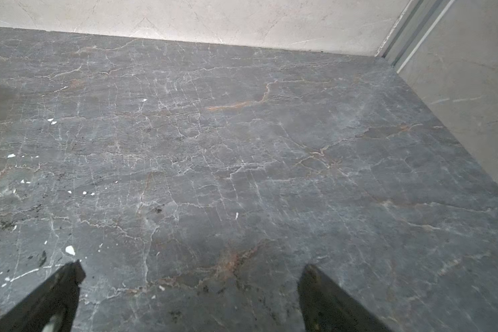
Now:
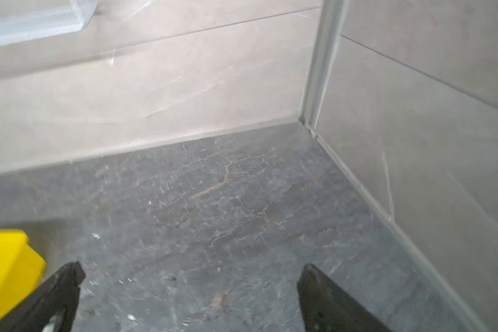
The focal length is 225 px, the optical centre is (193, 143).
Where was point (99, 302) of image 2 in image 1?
[24, 212]
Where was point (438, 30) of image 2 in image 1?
out of view
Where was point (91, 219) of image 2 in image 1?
[51, 98]
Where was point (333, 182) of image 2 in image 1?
[438, 141]
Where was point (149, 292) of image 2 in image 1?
[111, 218]
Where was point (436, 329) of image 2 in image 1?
out of view
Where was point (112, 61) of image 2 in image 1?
out of view
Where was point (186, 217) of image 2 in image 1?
[195, 130]
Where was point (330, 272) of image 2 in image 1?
[439, 271]
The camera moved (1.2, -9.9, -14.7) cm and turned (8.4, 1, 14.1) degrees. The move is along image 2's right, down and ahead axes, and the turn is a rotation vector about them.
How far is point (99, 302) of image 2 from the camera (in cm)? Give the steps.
In image 1: (24, 212)
Lens distortion: small, but non-square pixels can throw off triangulation
Depth ≈ 31.5 cm
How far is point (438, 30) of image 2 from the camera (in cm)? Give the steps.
In image 1: out of view, so can't triangulate
Depth ≈ 28.5 cm
